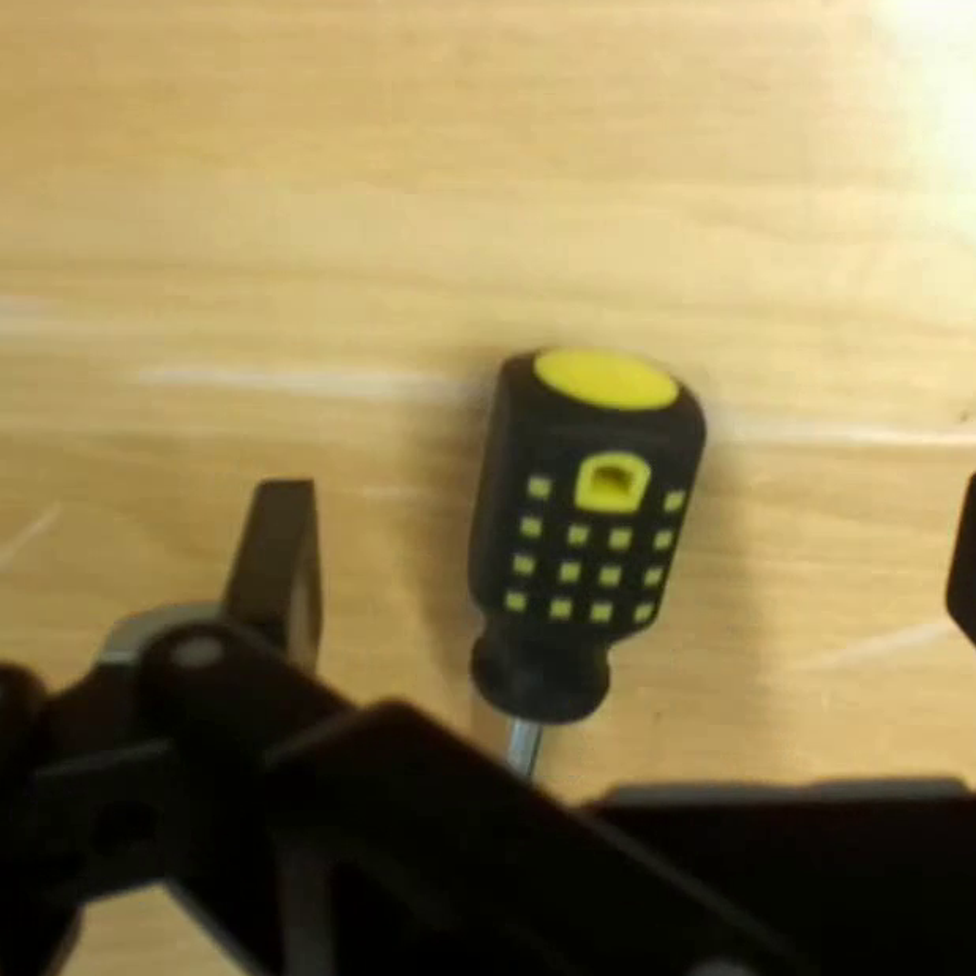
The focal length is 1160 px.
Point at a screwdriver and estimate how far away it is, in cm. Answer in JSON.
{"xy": [597, 424], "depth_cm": 17.6}
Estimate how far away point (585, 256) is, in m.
0.191
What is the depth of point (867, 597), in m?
0.221
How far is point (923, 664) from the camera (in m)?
0.229
